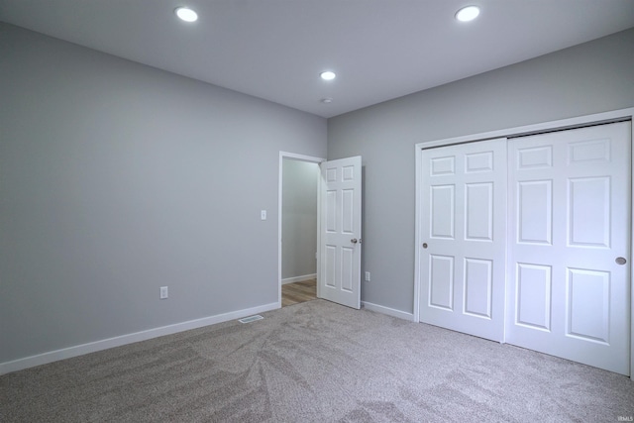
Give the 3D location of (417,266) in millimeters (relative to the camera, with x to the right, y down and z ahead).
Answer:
(1227, 677, 3695)

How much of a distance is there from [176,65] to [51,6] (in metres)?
1.03

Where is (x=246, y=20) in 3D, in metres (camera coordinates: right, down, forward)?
(-0.55, -1.50, 2.37)

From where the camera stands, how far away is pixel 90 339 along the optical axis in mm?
2779

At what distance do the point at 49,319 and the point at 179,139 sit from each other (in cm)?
203

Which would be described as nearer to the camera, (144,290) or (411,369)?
(411,369)

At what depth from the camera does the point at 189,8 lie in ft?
7.34

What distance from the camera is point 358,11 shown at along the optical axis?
2256 mm

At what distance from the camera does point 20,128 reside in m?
2.49

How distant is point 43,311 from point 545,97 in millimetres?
4875

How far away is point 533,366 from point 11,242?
14.6ft

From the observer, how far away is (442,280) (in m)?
3.51

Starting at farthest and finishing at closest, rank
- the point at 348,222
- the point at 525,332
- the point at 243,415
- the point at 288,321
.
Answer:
1. the point at 348,222
2. the point at 288,321
3. the point at 525,332
4. the point at 243,415

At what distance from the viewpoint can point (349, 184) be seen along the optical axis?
4.32 meters

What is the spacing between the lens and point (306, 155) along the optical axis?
15.0 feet

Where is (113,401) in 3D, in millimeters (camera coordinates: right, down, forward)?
(-1382, 1291, 2055)

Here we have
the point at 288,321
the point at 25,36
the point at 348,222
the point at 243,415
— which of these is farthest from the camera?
the point at 348,222

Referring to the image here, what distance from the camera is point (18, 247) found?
97.2 inches

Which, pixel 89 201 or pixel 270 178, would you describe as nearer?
pixel 89 201

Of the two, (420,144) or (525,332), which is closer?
(525,332)

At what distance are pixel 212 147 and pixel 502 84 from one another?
3.22 meters

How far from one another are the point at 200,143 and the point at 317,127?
1.91 meters

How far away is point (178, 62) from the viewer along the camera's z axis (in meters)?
3.06
